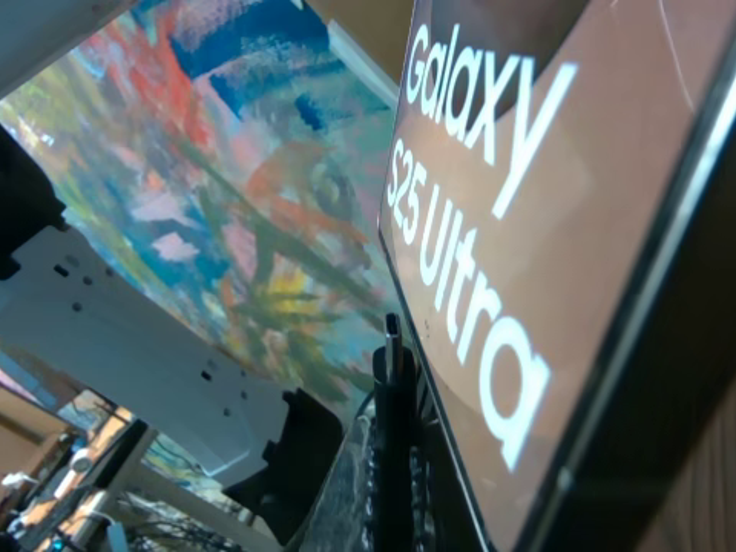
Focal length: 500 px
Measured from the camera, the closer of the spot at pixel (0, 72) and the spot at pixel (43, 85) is the spot at pixel (0, 72).
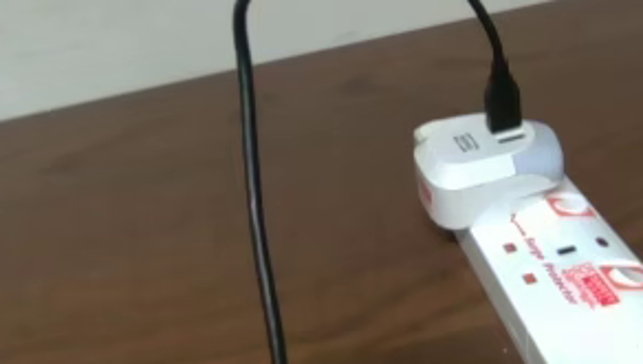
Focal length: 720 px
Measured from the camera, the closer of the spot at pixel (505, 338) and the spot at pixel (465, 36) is the spot at pixel (505, 338).
